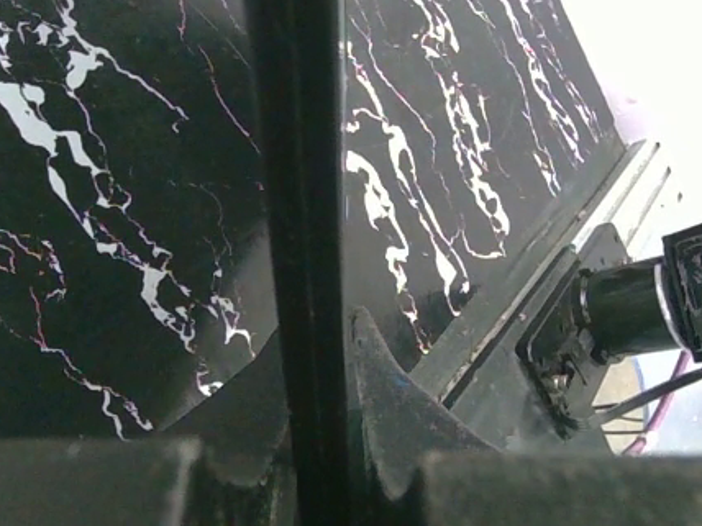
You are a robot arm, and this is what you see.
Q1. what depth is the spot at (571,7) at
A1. 27.0 inches

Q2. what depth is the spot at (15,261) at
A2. 8.9 inches

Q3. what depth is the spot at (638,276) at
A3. 18.4 inches

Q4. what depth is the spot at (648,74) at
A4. 26.9 inches

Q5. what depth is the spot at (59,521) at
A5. 1.2 inches

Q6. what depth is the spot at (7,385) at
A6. 8.5 inches

